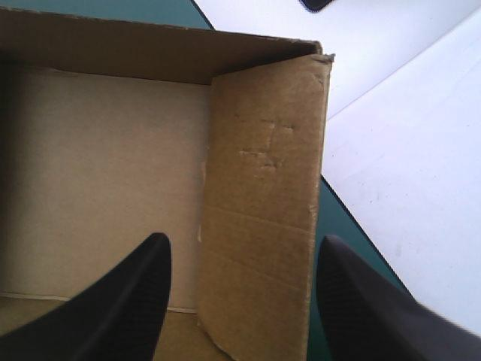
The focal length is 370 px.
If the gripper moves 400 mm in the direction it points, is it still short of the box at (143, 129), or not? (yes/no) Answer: No
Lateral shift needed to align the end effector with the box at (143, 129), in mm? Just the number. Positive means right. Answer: -76
